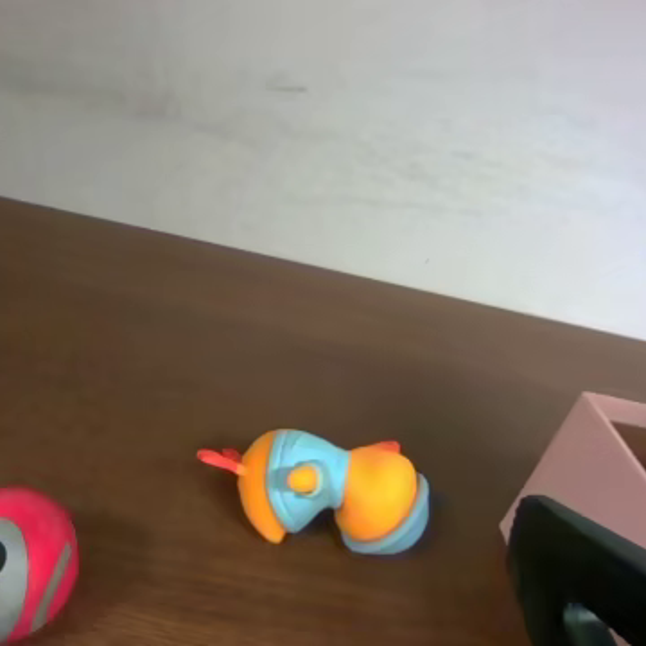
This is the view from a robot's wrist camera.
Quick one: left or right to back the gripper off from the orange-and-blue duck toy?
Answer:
left
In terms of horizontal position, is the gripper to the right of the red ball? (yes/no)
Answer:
yes
